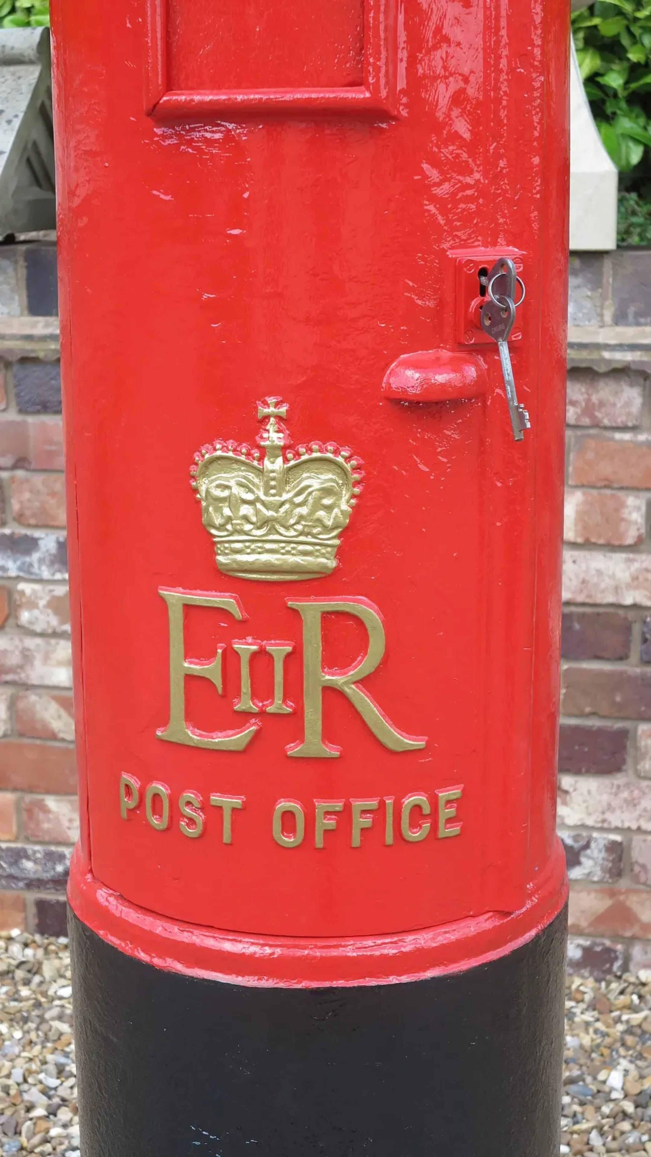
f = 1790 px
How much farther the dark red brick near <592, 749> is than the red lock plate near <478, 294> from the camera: 81 cm.
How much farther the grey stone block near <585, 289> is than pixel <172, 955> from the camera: 56 cm.
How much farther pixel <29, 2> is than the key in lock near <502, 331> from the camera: 108 cm.
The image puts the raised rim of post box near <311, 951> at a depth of 146 cm.
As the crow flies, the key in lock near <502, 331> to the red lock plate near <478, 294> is 3 cm.
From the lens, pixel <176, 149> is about 138 cm away.
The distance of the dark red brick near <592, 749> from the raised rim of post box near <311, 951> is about 82 cm.
